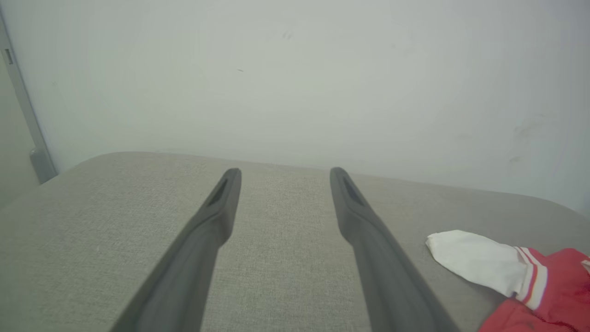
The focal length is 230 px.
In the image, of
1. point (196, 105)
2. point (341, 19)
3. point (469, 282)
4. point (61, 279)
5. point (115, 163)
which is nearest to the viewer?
point (61, 279)

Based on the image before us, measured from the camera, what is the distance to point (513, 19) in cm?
51.1

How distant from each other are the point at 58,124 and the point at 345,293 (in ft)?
2.89

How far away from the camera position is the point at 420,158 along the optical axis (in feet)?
2.21

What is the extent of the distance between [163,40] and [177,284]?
0.64 meters

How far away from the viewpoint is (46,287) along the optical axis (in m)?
0.20

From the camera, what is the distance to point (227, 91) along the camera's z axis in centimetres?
59.0

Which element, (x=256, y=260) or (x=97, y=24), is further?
(x=97, y=24)

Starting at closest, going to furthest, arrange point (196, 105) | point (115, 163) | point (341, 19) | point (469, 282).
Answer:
point (469, 282) → point (115, 163) → point (341, 19) → point (196, 105)

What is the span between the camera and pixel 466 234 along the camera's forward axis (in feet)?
0.96

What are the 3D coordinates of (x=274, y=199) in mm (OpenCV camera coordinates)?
(-29, 65, 359)

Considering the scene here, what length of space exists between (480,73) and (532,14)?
0.578ft

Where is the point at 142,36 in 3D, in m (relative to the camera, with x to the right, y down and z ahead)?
(-0.362, -0.298, 0.532)

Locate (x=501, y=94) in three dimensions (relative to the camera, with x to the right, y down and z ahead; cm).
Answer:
(57.2, -17.6, 58.9)

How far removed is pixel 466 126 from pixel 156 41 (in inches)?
33.79

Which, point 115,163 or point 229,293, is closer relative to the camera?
point 229,293

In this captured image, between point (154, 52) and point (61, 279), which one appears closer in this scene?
point (61, 279)

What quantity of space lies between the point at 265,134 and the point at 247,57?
7.98 inches

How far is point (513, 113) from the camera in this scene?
0.61 meters

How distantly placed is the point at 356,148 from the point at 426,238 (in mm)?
372

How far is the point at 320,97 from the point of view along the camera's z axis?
59.5 centimetres

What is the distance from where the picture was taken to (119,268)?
229 mm

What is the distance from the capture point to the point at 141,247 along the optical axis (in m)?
0.25
